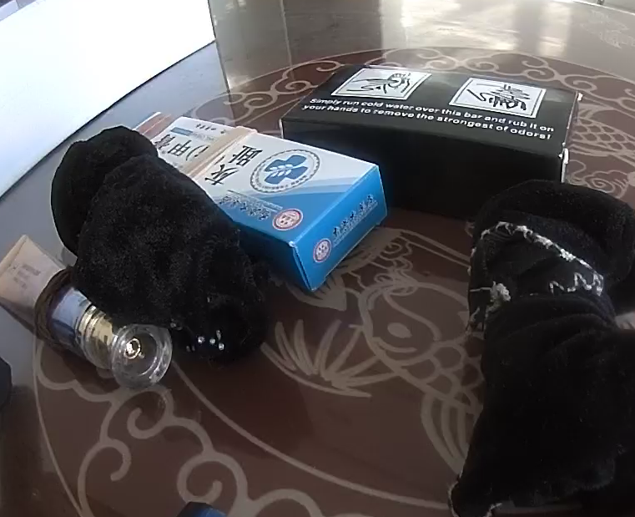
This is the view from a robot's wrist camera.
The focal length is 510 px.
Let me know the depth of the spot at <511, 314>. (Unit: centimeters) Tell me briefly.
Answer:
Depth: 10.1 cm.
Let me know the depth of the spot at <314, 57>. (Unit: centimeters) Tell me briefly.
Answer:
Depth: 32.5 cm.
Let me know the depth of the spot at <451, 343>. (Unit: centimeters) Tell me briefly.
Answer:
Depth: 13.7 cm.
